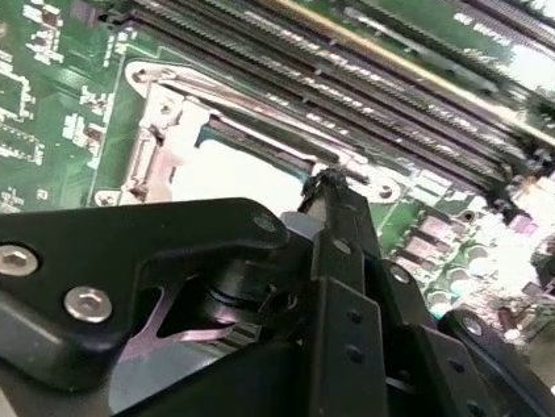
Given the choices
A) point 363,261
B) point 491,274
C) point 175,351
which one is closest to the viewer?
point 363,261

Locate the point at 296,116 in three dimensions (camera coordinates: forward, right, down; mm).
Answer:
(180, 7, -31)

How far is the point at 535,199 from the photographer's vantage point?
0.539ft

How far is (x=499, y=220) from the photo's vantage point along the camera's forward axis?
0.190m

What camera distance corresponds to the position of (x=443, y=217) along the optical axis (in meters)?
0.190

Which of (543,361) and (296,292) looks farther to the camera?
(543,361)

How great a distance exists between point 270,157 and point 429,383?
0.374ft

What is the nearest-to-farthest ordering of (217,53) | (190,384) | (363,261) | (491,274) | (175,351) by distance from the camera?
(190,384)
(363,261)
(217,53)
(491,274)
(175,351)

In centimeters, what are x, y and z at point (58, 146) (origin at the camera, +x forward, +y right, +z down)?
(20.4, -8.4, -2.3)

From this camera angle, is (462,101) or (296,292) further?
(462,101)

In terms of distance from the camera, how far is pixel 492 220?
0.191m

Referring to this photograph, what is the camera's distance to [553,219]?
187 millimetres

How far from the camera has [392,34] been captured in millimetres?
144

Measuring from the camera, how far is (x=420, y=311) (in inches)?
4.56

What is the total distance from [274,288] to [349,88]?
0.272 ft

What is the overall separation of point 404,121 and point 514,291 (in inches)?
3.49

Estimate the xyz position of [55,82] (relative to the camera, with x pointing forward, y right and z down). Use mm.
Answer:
(190, -78, -45)

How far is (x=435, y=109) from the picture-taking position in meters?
0.171

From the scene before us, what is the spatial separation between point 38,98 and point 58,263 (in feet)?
0.449

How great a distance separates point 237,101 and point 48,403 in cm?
12.8

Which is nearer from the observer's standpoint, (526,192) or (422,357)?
(422,357)

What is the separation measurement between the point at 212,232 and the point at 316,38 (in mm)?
86

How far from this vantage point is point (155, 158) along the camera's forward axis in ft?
0.633
